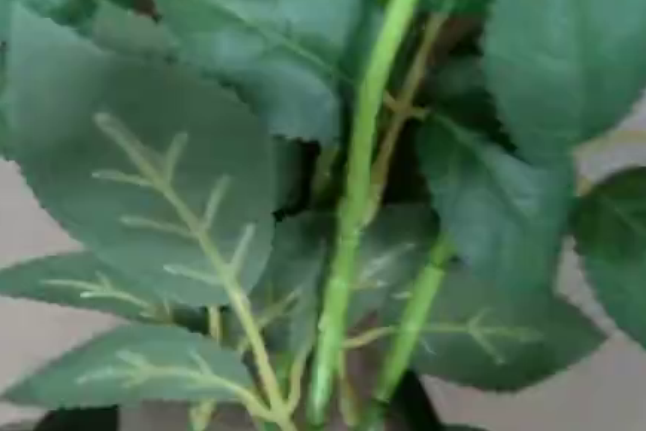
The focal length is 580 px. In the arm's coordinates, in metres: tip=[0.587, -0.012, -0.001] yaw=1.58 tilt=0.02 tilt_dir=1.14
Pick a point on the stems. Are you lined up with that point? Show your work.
Stems: pixel (333, 330)
Spot straight below the gripper: (254, 379)
Error right in the image ≈ 0.018 m
Error up in the image ≈ 0.027 m
Image right, in the arm's axes = (cos(yaw), sin(yaw)) = (cos(1.58), sin(1.58)) = (-0.009, 1.000)
Image up, in the arm's axes = (-sin(yaw), cos(yaw)) = (-1.000, -0.009)
Move = error right × image right + error up × image up = 0.018 × (-0.009, 1.000) + 0.027 × (-1.000, -0.009) = (-0.027, 0.018) m
Goal = tip + move = (0.587, -0.012) + (-0.027, 0.018) = (0.560, 0.006) m
Length of the move = √((-0.027)² + 0.018²) = 0.032 m
Lined up (within 0.02 m)? 0.032 ≥ 0.02, so no
